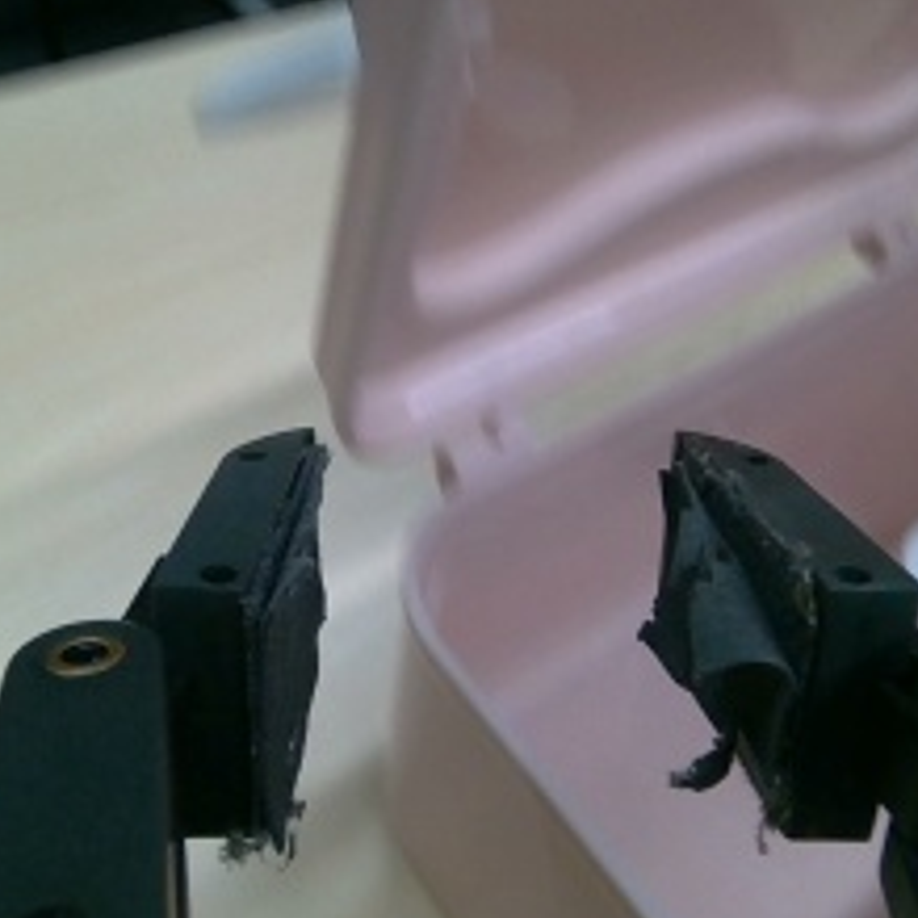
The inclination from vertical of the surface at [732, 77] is 3°.
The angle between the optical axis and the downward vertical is 40°.
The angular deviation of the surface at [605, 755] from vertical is 89°.
